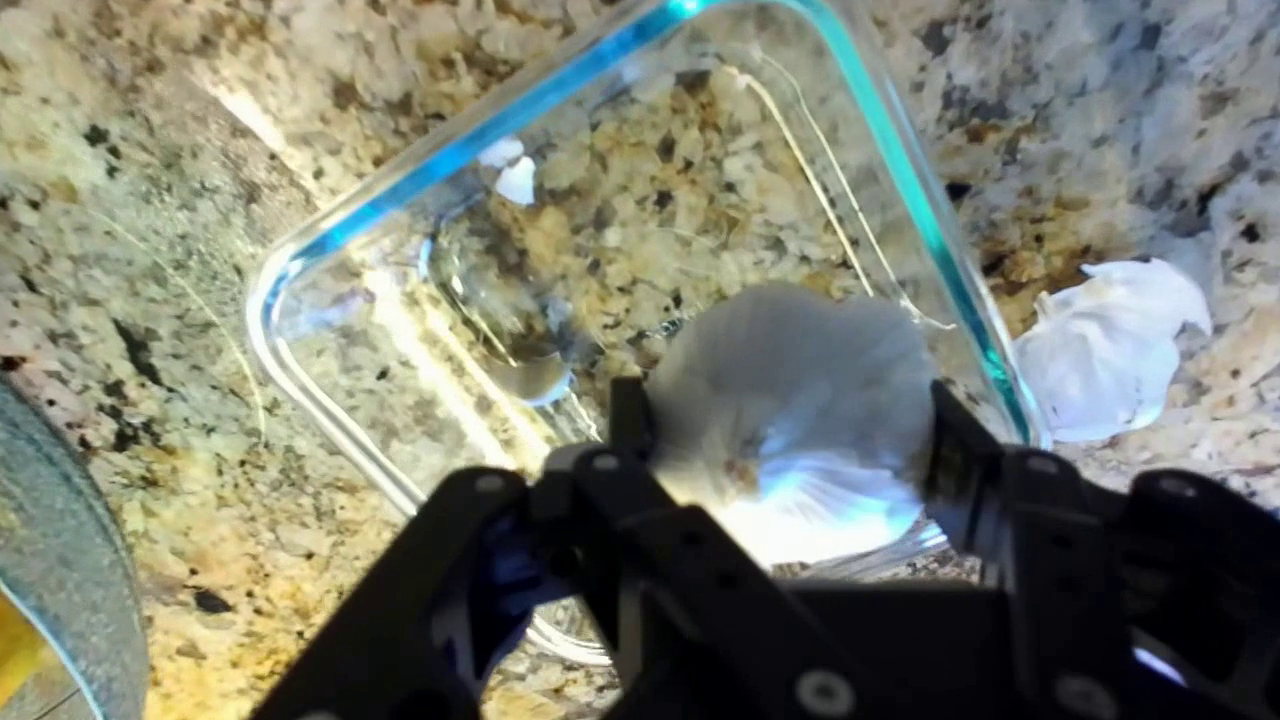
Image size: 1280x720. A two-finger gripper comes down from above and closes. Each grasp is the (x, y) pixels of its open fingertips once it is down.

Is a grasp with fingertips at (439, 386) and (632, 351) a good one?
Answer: Yes

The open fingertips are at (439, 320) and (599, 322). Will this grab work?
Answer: No

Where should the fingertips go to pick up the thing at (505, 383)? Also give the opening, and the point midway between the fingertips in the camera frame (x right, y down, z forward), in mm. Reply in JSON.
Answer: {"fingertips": [[515, 325], [543, 408]], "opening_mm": 33, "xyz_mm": [-39, 2, 251]}

